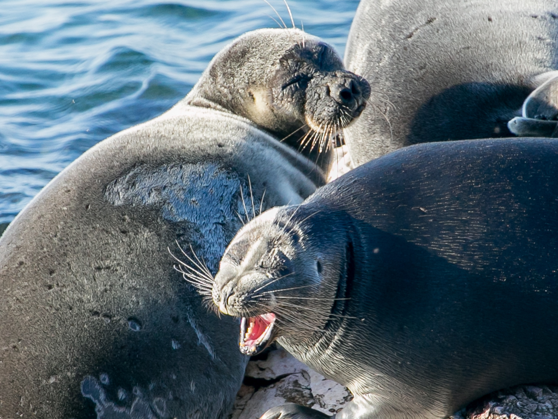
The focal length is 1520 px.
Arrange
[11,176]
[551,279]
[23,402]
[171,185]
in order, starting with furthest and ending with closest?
[11,176]
[171,185]
[23,402]
[551,279]

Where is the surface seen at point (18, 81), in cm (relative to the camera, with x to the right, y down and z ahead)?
(-339, -167, 1970)

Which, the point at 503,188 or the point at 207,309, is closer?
the point at 503,188

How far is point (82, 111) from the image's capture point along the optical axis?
17.5 meters

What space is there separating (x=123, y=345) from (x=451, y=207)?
196cm

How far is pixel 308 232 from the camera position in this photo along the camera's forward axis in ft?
18.5

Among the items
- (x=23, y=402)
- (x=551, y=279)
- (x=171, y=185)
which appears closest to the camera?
(x=551, y=279)

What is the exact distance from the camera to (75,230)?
7.58 m

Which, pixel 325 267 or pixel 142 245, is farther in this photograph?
pixel 142 245

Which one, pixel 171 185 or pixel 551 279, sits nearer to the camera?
pixel 551 279

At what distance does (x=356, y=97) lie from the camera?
934 cm

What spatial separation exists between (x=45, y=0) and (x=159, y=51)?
21.2 ft

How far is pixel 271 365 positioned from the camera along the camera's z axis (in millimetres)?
7797

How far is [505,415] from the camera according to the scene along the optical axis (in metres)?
5.46

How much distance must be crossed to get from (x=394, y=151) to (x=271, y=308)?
1.24 meters

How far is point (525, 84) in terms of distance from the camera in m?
9.17

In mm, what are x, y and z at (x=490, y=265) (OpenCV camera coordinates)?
(757, 200, 5434)

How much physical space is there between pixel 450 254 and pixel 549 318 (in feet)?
1.40

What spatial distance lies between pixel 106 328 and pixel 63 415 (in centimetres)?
48

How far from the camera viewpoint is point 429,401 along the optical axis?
564 cm

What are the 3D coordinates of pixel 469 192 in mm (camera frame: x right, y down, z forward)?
(713, -62, 5672)

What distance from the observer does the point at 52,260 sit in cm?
738

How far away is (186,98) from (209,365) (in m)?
4.05
